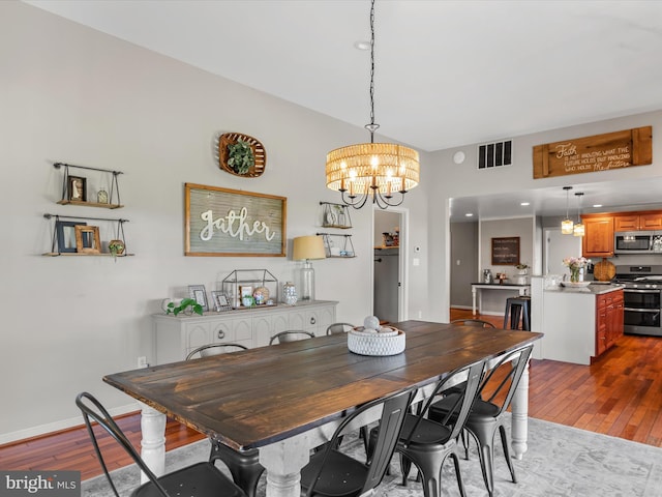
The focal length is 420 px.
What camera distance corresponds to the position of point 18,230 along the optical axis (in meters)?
2.89

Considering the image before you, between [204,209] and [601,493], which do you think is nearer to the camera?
[601,493]

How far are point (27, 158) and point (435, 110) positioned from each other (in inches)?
158

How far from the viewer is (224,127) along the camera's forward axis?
4.12 meters

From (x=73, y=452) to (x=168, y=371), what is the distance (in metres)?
1.38

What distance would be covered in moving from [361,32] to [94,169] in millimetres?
2302

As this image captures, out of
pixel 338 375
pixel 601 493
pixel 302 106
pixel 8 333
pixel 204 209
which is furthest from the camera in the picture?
pixel 302 106

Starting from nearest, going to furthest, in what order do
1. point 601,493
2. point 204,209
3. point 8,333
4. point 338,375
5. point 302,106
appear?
1. point 338,375
2. point 601,493
3. point 8,333
4. point 204,209
5. point 302,106

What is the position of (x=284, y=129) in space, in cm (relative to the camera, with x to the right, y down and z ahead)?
(-51, -131, 468)

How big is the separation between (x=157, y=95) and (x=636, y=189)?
20.5 feet

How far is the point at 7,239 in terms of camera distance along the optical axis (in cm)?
284

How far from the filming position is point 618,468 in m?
2.55

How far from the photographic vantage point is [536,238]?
913 centimetres

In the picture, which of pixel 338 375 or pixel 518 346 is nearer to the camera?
pixel 338 375

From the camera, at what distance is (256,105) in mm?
4387

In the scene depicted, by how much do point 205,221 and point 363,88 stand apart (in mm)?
2075

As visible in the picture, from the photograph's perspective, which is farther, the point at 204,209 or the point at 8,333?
the point at 204,209

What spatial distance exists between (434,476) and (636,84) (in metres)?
4.30

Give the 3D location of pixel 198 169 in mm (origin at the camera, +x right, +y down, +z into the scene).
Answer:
(-1220, -726, 3891)

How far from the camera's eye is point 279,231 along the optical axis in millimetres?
4559

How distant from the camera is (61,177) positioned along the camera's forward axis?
122 inches

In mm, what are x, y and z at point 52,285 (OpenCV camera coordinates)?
(-1991, 262, 3027)

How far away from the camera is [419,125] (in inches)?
218
